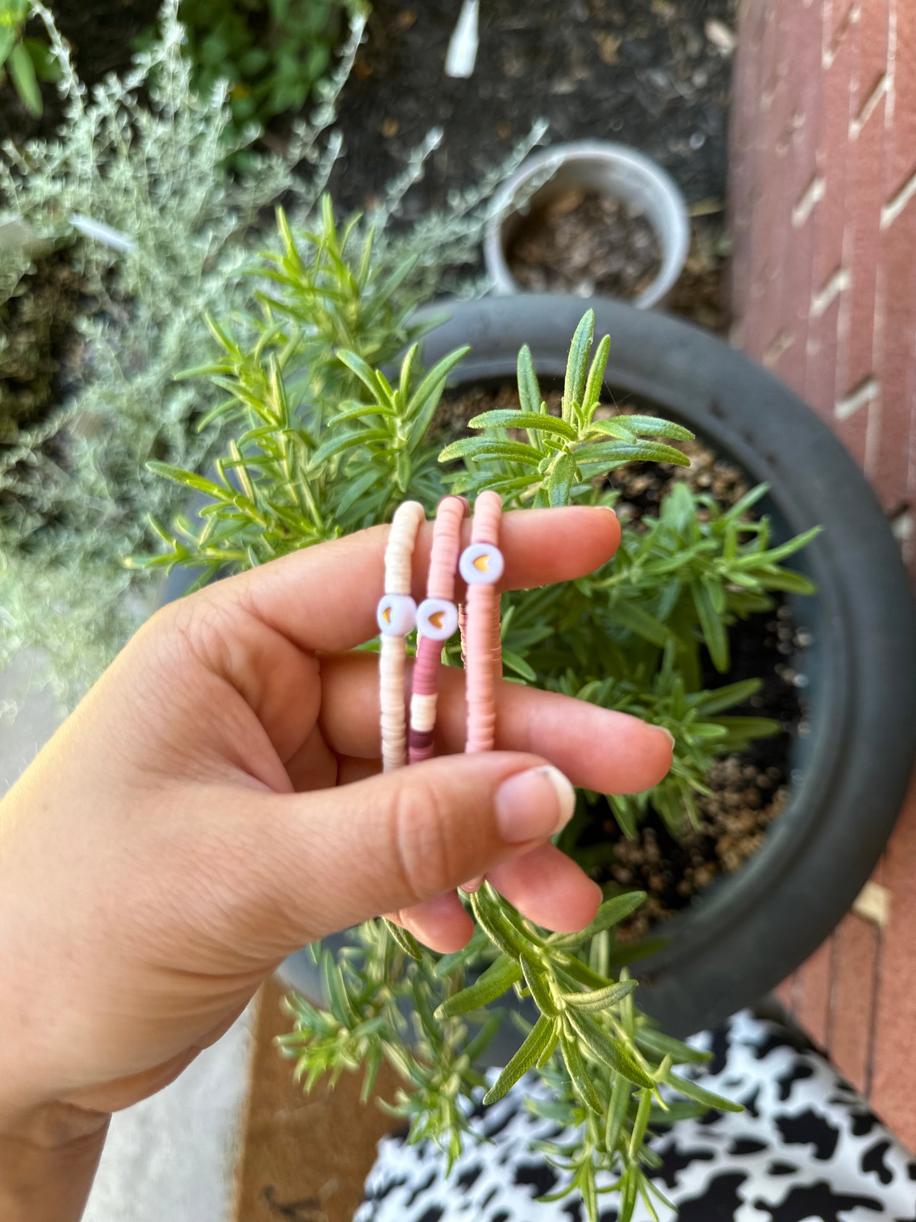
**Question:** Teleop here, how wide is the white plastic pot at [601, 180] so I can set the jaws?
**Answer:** 117 mm

